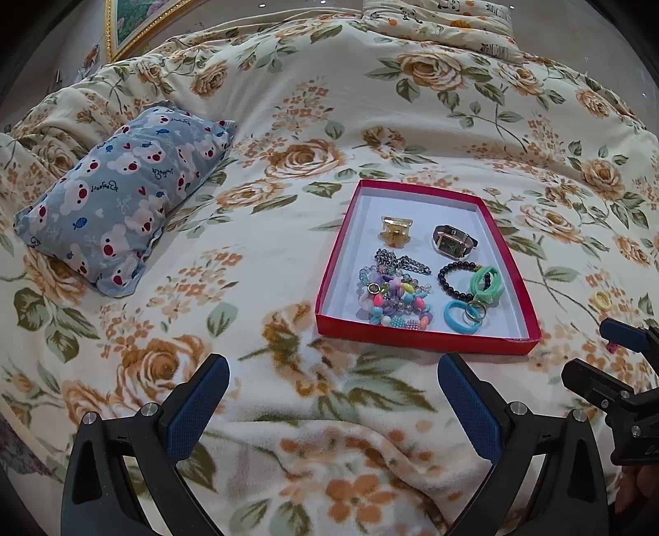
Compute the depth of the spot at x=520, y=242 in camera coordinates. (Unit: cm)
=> 31.1 cm
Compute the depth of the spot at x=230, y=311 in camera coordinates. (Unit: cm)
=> 27.6 cm
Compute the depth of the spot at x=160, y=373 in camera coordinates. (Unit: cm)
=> 23.0 cm
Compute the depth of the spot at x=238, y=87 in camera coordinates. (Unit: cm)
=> 51.2 cm
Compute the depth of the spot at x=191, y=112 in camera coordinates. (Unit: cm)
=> 54.6 cm
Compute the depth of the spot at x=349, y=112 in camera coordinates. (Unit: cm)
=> 49.7 cm
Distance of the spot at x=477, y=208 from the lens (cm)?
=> 37.1 cm
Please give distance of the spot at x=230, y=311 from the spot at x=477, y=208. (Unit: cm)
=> 40.9 cm
